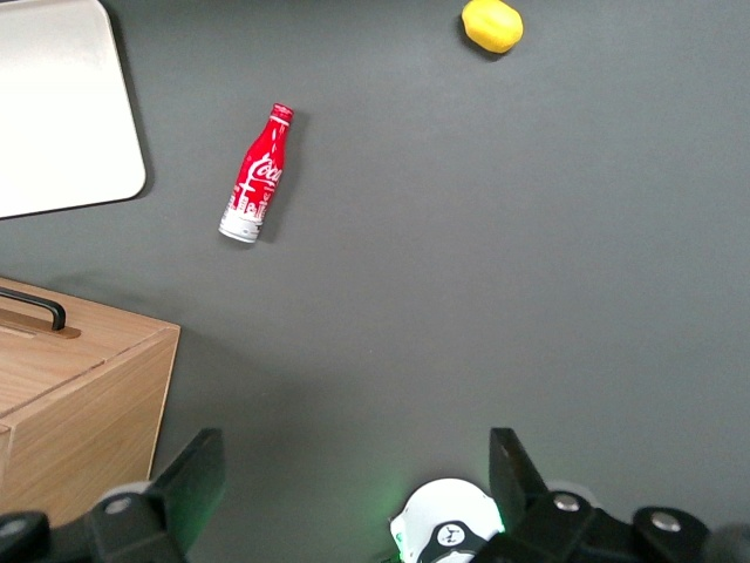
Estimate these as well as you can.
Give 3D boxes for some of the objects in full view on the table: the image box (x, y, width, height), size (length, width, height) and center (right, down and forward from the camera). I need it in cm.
red coca-cola bottle: [219, 103, 74, 140], [18.5, 5.2, 4.4], [-15.3, -14.6, 61.6] cm

